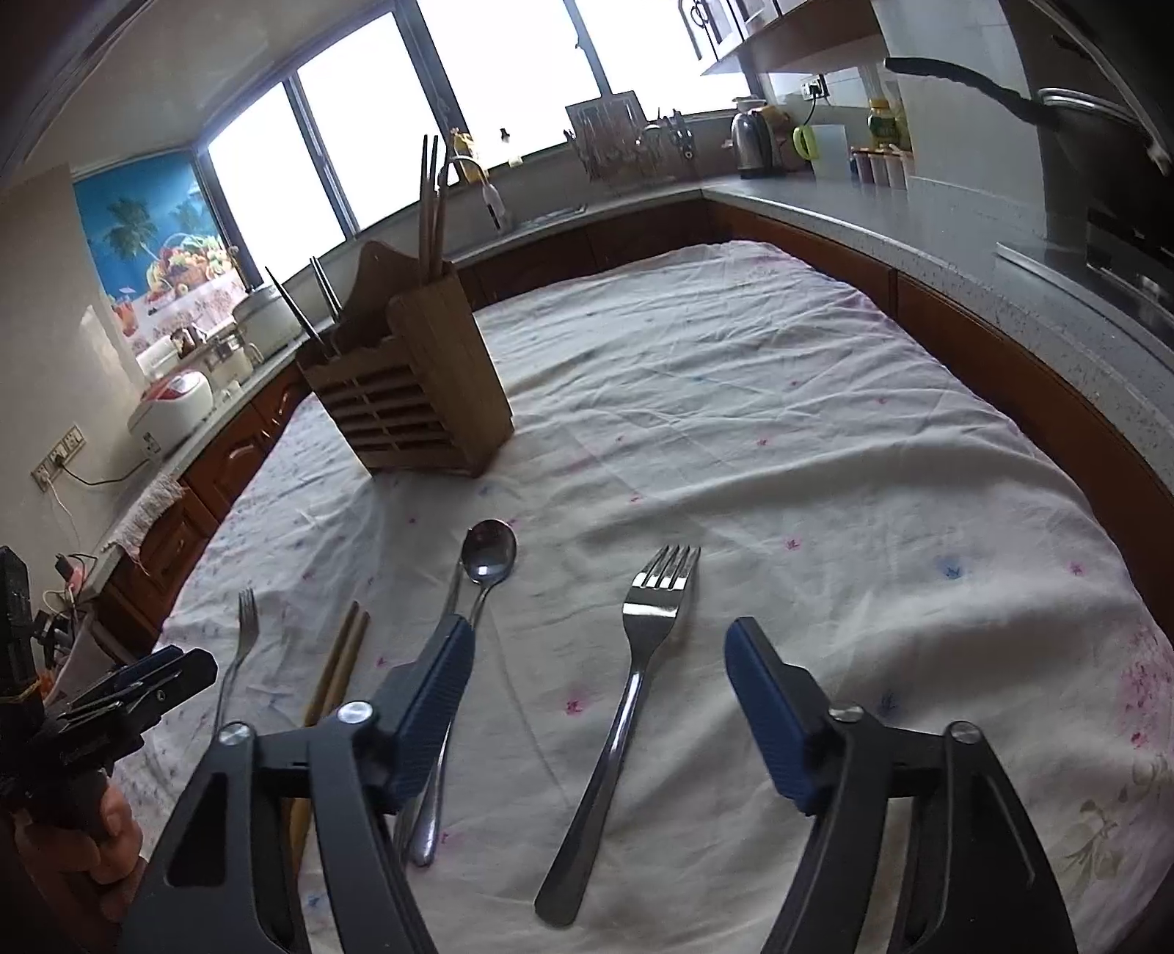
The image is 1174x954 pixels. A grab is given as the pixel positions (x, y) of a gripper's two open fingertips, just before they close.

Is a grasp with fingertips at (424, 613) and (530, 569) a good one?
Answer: No

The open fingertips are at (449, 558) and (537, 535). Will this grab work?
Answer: Yes

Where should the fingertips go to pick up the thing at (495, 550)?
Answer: [[433, 561], [559, 537]]

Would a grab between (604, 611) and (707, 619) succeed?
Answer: Yes

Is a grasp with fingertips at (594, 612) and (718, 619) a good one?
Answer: Yes

